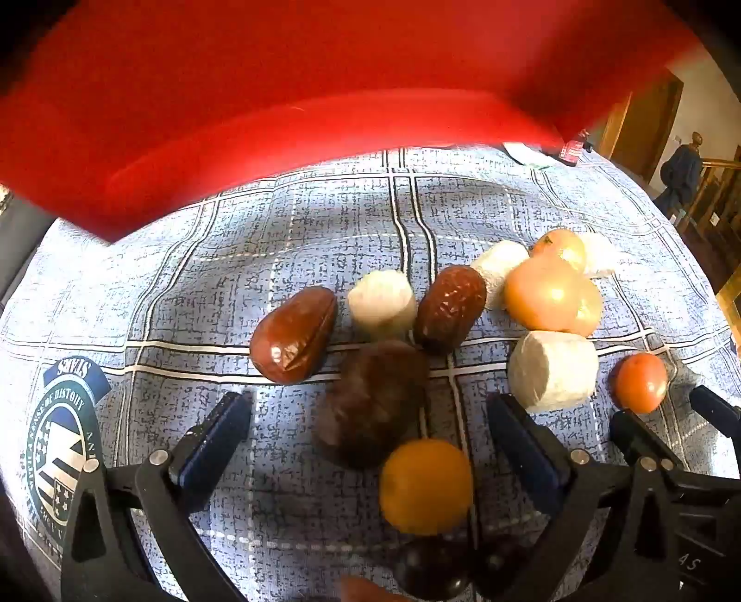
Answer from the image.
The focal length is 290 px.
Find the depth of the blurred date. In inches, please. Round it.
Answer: 3 inches
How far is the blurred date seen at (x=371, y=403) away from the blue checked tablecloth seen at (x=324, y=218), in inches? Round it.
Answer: 5 inches
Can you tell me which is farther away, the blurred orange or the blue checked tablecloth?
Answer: The blue checked tablecloth
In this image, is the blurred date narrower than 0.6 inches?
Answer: Nope
